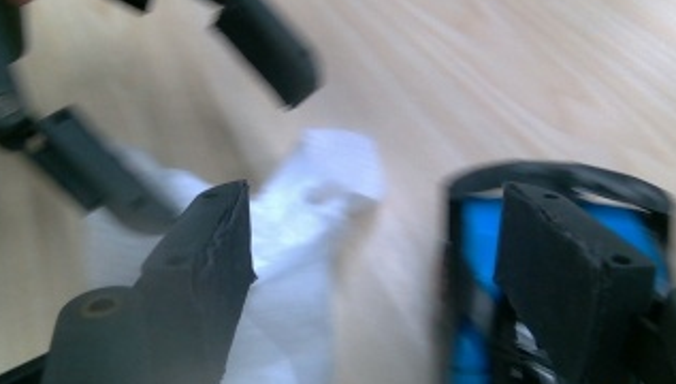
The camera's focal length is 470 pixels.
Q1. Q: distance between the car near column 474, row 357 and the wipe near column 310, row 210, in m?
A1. 0.078

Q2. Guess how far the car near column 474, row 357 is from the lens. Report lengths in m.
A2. 0.122

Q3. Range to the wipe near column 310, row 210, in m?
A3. 0.174

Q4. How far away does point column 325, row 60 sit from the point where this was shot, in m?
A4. 0.236

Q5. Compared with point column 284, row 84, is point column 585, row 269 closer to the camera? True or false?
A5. true

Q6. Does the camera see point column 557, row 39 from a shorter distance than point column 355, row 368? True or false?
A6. false

